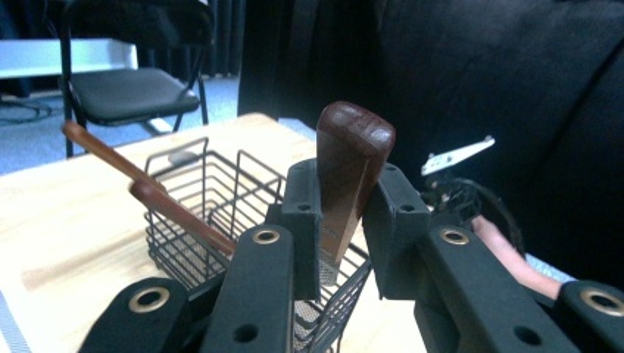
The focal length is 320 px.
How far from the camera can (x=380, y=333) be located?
1.105 feet

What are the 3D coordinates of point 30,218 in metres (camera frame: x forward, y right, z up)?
(0.373, -0.332, -0.049)

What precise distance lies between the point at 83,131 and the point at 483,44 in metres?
1.236

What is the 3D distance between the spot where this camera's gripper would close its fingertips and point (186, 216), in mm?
117

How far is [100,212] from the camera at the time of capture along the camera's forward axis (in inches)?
15.76

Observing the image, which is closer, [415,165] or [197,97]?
[197,97]

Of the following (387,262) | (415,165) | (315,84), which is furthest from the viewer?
(315,84)

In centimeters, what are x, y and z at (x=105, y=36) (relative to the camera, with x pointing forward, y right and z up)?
(90.2, -59.0, 40.2)

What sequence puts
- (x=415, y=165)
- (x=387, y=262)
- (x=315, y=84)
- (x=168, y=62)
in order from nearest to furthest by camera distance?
(x=387, y=262)
(x=415, y=165)
(x=315, y=84)
(x=168, y=62)

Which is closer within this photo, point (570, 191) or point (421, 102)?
point (570, 191)

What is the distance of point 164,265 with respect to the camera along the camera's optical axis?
0.350 m

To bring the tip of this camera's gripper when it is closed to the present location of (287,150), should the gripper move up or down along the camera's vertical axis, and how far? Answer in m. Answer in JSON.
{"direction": "up", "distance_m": 0.058}

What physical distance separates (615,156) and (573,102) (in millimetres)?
199

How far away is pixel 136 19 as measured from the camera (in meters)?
0.933

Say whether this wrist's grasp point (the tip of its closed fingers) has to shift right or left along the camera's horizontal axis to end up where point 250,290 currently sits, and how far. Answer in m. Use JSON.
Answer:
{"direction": "left", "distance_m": 0.020}

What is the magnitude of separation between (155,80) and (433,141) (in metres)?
1.117

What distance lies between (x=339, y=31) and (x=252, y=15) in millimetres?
413

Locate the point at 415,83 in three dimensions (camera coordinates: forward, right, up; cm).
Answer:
(127.1, 41.3, 37.4)

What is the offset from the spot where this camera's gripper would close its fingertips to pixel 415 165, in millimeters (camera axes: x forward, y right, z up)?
(1260, 436, 57)

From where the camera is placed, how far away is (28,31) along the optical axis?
1613 mm

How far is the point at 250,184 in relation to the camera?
0.511m

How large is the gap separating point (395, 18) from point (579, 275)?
1152mm

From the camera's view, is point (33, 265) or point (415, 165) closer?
point (33, 265)

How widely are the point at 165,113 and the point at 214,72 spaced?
1624 millimetres

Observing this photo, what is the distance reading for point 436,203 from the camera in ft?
1.374

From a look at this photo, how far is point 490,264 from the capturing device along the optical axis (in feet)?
0.202

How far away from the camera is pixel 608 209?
0.987 m
